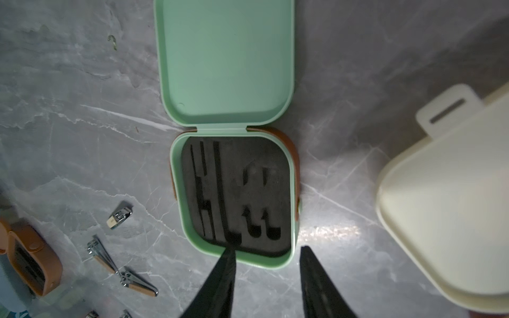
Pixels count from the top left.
### To line the hand up with the lid at (225,42), how far left or right, and how far up or down?
A. right by 1.0 inches and down by 3.9 inches B. right by 1.0 inches and up by 3.9 inches C. left by 1.0 inches and up by 3.9 inches D. left by 1.0 inches and down by 3.9 inches
C

### How far in front of the tool tip does the lid at (225,42) sit along the gripper's pointing direction, ignoring sideways offset?
A. 3.7 inches B. 1.9 inches
A

